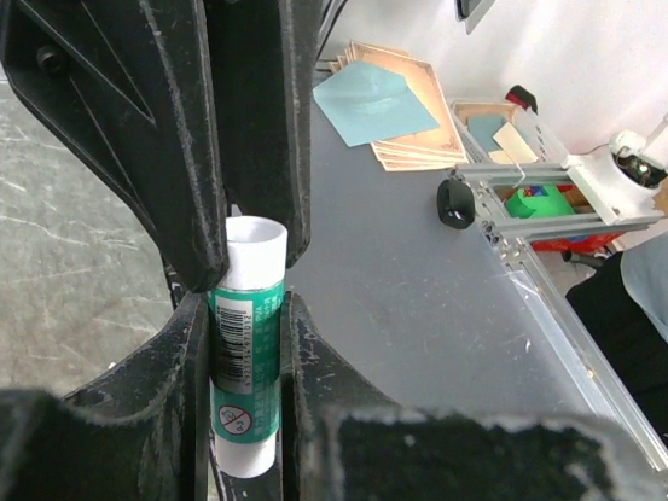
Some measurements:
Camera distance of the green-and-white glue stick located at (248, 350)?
Around 0.129 metres
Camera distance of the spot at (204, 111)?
Around 0.106 metres
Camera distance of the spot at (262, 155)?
Around 0.134 metres
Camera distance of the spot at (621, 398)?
Around 0.757 metres
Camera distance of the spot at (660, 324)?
Around 0.950 metres
